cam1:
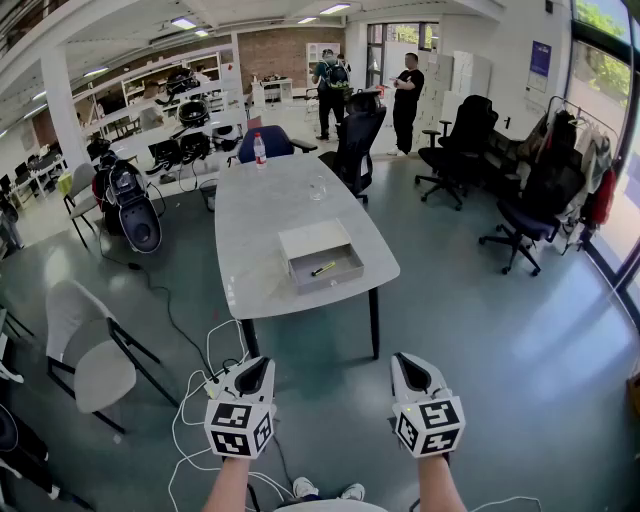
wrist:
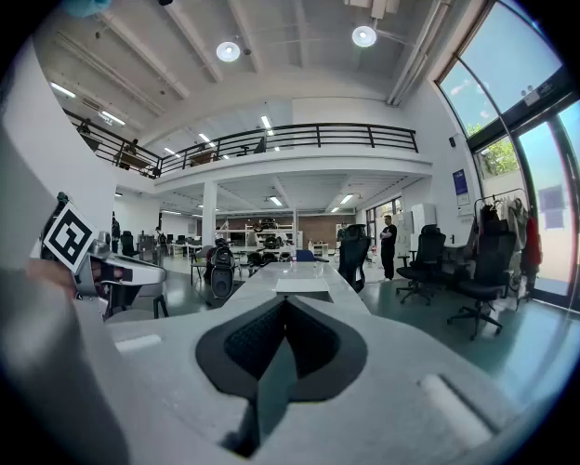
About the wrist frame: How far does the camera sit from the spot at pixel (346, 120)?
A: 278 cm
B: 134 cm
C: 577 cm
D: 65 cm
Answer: A: 278 cm
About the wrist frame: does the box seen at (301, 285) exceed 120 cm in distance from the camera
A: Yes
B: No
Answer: B: No
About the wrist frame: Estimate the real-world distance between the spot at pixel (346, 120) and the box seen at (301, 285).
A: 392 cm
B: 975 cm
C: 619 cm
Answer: A: 392 cm
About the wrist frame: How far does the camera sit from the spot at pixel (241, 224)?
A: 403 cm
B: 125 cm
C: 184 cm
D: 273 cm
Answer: A: 403 cm
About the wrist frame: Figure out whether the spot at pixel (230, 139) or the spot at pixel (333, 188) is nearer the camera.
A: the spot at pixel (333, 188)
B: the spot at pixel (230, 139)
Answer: B: the spot at pixel (230, 139)
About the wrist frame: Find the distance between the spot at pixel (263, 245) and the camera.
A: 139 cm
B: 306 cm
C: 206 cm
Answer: B: 306 cm
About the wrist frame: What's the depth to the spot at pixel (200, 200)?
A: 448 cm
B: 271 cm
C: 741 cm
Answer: A: 448 cm
